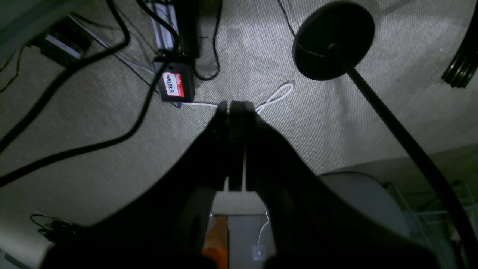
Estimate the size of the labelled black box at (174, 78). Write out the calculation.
True size ≈ 13.2 cm
Opposite edges: (174, 58), (174, 102)
Apparent size = 102 - 58 = 44 px
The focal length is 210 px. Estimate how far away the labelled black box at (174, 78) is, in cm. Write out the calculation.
Depth = focal length × true size / apparent size = 210 × 13.2 / 44 = 63.0 cm
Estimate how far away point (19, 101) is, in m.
0.70
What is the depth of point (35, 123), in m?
0.78
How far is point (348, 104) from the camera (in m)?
0.75
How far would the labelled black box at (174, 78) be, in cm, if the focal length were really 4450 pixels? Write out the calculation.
Depth = focal length × true size / apparent size = 4450 × 13.2 / 44 = 1335.0 cm
